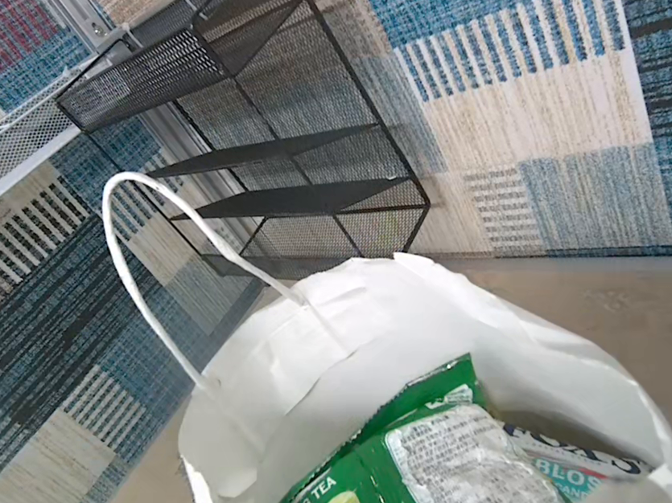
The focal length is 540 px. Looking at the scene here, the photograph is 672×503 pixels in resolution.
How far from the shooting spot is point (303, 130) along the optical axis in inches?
27.58

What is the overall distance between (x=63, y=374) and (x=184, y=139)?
354 millimetres

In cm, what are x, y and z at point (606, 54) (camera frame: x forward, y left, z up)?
(44.3, -22.3, 15.1)

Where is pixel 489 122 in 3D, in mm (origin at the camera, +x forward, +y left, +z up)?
(550, -157, 121)

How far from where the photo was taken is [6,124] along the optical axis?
0.70 metres

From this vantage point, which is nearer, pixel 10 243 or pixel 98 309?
pixel 10 243

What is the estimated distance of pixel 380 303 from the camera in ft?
0.95

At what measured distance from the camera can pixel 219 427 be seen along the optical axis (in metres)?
0.29

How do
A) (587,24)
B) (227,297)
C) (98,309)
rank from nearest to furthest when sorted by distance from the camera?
(587,24)
(98,309)
(227,297)

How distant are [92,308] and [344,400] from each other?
0.58 meters

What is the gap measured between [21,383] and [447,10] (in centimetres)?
66.5

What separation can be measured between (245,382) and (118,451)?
60.4cm

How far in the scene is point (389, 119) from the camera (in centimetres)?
62.1

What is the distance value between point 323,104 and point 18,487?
604 millimetres

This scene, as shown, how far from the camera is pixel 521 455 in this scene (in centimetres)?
23.9

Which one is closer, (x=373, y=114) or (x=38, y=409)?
(x=373, y=114)

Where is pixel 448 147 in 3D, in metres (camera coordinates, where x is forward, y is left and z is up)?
(0.599, -0.125, 0.106)

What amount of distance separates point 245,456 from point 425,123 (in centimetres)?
41.1

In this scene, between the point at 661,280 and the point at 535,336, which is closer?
the point at 535,336

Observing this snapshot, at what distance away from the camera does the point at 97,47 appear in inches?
30.78

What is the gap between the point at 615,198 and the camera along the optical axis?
20.56 inches

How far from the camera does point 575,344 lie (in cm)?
22.5

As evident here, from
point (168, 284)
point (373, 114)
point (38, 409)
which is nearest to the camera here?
point (373, 114)
